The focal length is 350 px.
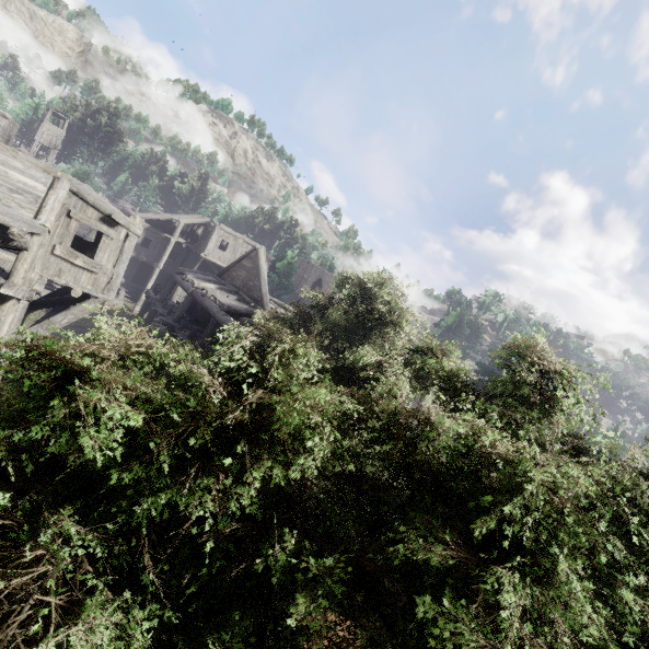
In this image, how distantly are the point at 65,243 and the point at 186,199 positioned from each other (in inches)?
2483

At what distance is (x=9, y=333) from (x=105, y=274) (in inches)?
128

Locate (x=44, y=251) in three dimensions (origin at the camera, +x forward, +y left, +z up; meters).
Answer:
(11.08, 8.63, 2.25)

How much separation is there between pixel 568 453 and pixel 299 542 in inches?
198

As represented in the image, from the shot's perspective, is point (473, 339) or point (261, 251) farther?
point (473, 339)

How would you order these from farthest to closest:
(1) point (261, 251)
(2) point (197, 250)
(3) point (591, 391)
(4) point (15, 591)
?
(2) point (197, 250)
(1) point (261, 251)
(3) point (591, 391)
(4) point (15, 591)

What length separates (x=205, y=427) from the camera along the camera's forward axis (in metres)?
3.26

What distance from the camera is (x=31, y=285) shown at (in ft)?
31.7

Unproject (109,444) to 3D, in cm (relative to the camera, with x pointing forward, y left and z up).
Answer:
(268, 162, -91)

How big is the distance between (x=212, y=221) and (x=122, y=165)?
63.4m

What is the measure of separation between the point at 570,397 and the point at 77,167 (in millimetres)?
66049

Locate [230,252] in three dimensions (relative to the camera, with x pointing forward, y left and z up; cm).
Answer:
(3165, 838, 644)

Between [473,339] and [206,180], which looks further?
[206,180]

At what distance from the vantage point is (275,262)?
3918cm

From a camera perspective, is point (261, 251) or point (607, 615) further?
point (261, 251)

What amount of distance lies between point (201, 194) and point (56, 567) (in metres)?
73.3

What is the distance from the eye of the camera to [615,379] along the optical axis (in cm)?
6614

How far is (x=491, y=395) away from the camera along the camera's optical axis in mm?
5552

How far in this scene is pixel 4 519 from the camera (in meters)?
3.49

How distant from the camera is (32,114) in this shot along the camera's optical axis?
77.7m

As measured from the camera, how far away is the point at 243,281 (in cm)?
2178

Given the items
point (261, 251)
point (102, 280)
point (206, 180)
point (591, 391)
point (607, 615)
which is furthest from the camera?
point (206, 180)

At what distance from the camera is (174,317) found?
20.2 metres
